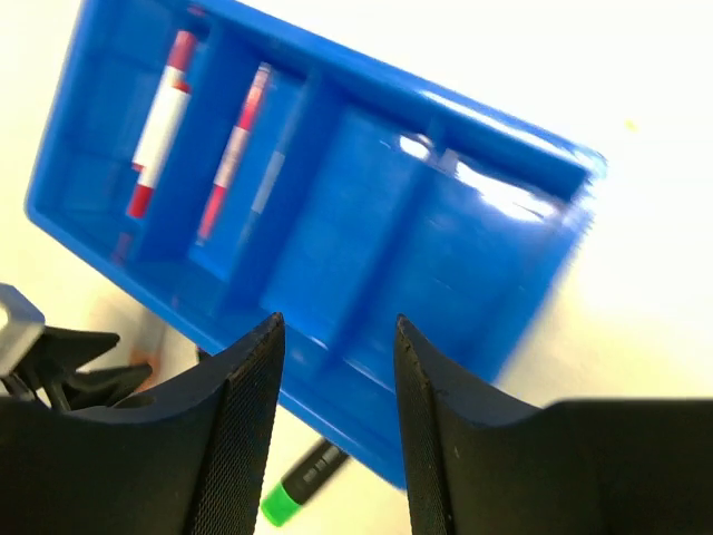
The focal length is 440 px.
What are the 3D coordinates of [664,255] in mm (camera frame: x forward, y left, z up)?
(259, -184, 11)

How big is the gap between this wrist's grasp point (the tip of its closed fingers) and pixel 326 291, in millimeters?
183

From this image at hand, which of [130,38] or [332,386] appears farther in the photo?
[130,38]

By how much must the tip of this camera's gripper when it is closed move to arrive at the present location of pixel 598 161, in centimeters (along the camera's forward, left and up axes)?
(4.7, -11.6, 6.8)

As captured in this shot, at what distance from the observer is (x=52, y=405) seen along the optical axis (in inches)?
10.94

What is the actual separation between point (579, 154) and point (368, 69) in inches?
4.49

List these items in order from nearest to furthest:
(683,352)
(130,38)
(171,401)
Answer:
(171,401), (683,352), (130,38)

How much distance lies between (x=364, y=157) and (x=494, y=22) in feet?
0.395

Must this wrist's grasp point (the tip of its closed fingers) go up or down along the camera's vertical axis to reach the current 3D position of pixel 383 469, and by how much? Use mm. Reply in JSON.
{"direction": "down", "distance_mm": 92}

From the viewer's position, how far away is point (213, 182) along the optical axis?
35.5cm

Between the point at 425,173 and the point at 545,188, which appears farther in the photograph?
the point at 425,173

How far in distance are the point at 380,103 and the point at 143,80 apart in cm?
20.6

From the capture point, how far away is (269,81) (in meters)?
0.336

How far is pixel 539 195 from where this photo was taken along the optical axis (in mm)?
276

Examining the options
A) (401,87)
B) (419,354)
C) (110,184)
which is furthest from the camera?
(110,184)

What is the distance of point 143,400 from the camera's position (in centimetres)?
7.7

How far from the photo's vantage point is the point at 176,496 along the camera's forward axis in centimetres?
6.3

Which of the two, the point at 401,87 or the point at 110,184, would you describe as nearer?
the point at 401,87

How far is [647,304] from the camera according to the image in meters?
0.264

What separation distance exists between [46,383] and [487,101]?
1.108 feet

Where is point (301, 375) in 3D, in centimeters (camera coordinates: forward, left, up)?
(28.3, 3.6, -6.5)

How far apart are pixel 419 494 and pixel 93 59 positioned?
1.174 feet

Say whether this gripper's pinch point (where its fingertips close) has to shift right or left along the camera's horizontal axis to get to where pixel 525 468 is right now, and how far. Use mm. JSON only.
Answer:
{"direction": "right", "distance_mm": 23}

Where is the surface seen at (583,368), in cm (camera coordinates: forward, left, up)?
(27.8, -14.6, -6.0)

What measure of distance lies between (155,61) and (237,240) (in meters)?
0.159

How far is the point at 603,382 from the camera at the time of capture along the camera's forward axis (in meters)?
0.275

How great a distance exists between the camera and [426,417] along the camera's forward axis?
0.079 m
